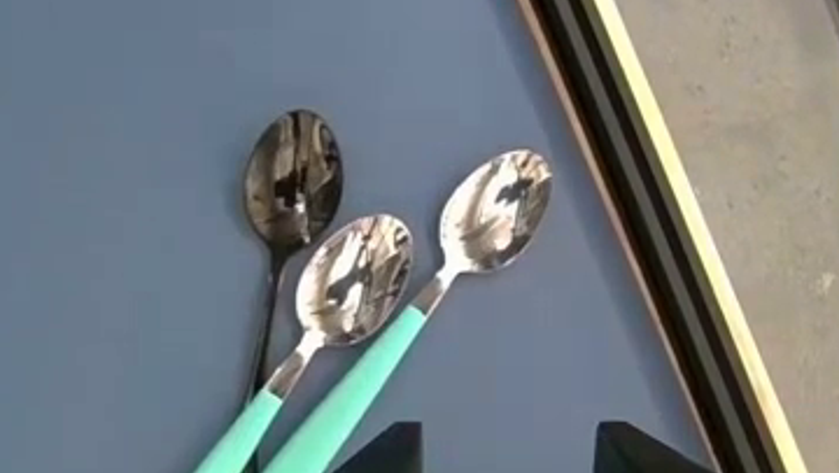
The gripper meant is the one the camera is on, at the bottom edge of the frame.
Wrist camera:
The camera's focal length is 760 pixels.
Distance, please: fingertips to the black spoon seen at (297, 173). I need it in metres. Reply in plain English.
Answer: The gap between the jaw tips and the black spoon seen at (297, 173) is about 0.220 m.
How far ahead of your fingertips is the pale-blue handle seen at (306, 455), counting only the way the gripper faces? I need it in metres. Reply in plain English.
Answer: Looking down the gripper's axis, the fingertips are behind the pale-blue handle seen at (306, 455) by 0.165 m.
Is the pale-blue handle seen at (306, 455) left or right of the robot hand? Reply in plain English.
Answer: Compared with the jaws, the pale-blue handle seen at (306, 455) is off to the left.
